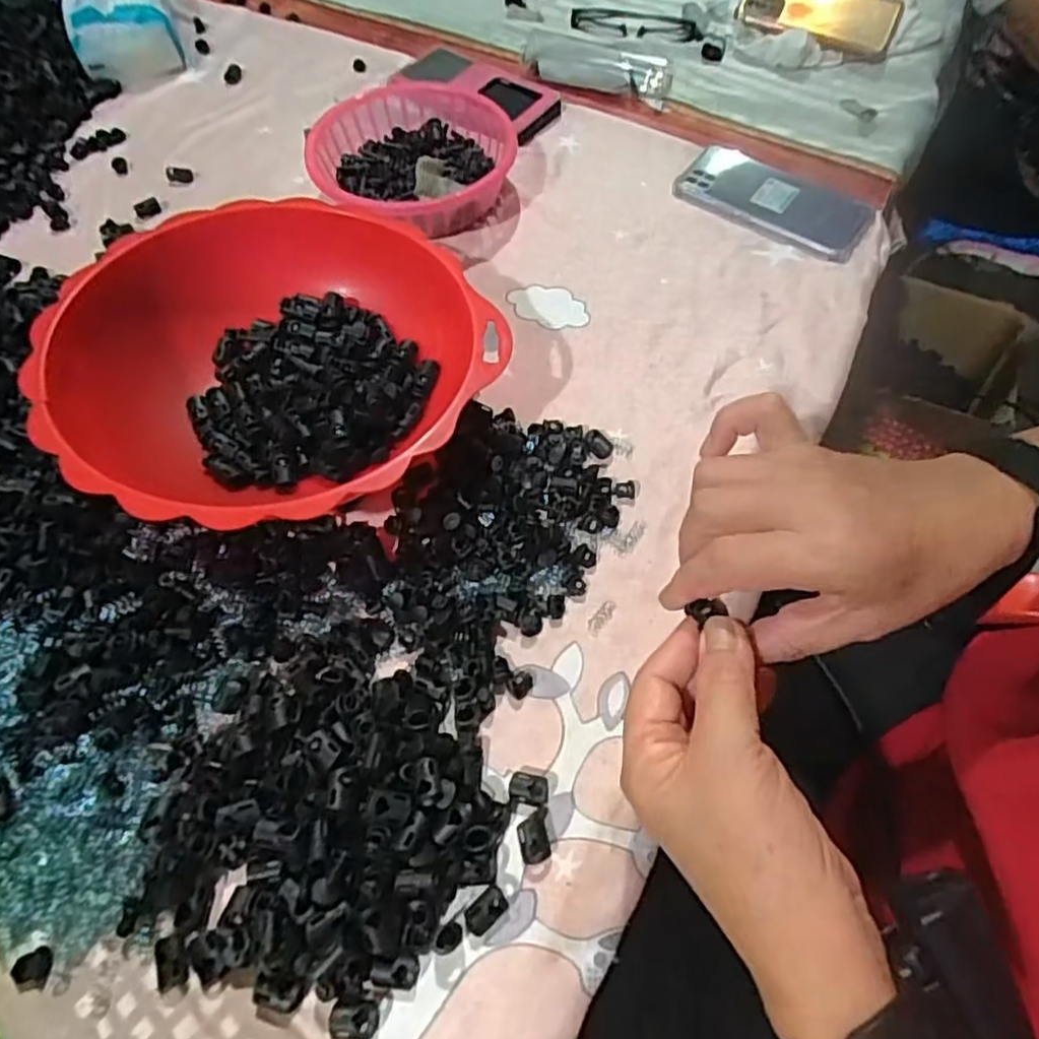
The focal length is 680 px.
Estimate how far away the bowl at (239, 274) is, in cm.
42.6
